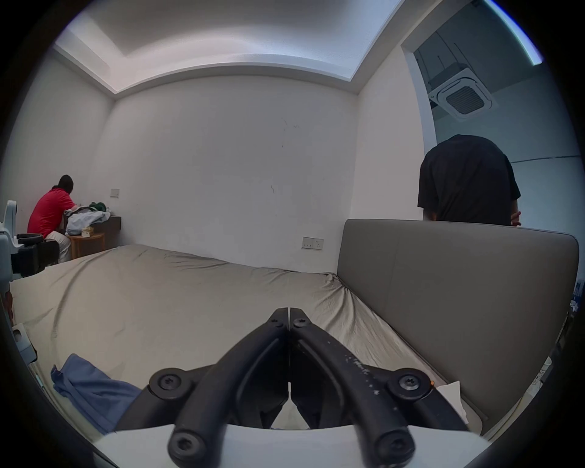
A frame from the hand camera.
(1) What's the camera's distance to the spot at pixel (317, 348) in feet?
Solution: 0.2
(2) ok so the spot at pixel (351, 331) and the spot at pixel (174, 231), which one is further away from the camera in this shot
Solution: spot at pixel (174, 231)
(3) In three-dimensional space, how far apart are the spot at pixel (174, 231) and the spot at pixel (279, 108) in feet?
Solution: 4.8
